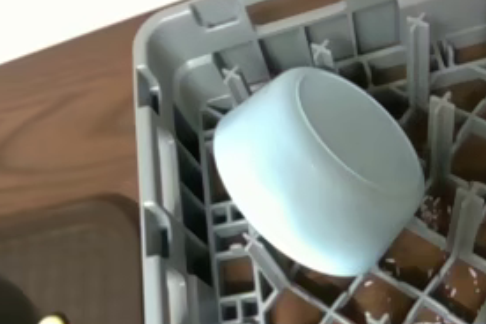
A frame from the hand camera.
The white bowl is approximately 0.103 metres in width.
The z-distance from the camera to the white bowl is 0.281 metres.
